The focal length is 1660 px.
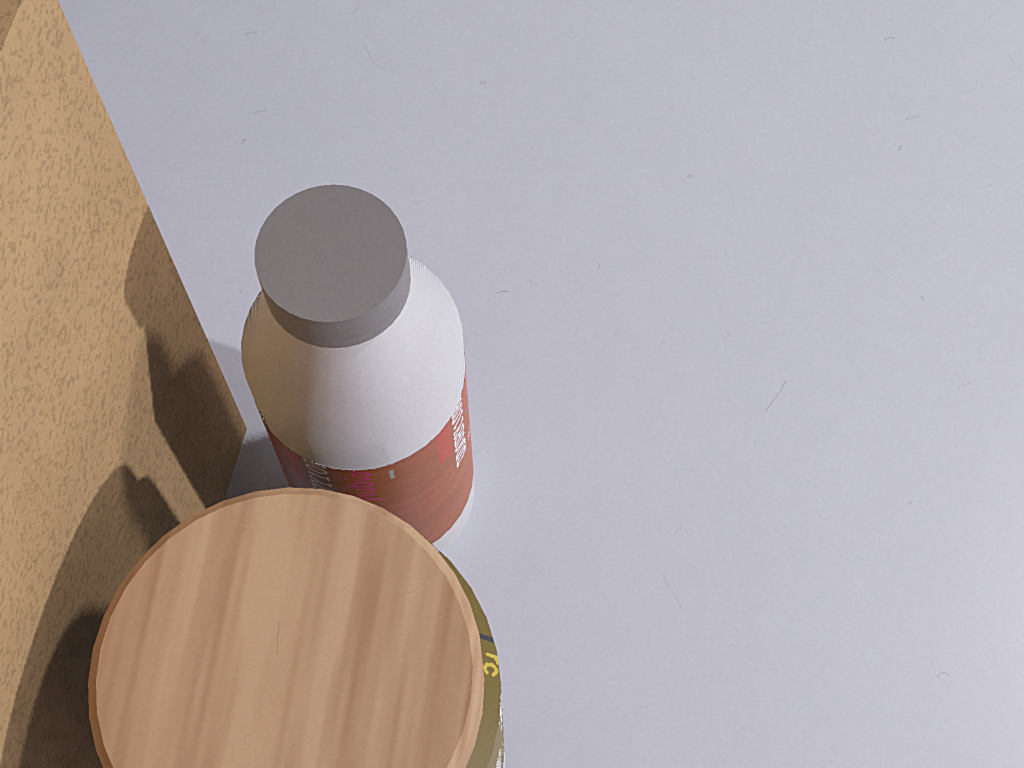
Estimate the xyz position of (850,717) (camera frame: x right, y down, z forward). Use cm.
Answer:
(9.0, 8.9, 44.1)

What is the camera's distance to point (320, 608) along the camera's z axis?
0.329 m

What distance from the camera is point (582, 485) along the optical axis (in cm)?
46.5

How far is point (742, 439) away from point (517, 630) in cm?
8.4

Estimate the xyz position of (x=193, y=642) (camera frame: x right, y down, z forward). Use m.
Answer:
(-0.063, 0.051, 0.327)

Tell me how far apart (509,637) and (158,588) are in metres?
0.140

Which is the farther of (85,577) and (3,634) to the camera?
(85,577)

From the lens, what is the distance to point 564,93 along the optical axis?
512mm

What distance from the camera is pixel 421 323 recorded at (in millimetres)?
349

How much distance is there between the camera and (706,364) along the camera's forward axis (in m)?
0.478

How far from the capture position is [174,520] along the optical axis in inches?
16.48

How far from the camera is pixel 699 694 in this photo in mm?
443

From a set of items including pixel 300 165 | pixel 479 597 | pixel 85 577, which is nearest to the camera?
pixel 85 577

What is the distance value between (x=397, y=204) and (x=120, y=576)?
6.32 inches

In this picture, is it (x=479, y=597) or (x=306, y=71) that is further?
(x=306, y=71)

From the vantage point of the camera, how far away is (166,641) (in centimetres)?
32.7

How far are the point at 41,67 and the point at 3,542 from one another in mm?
89
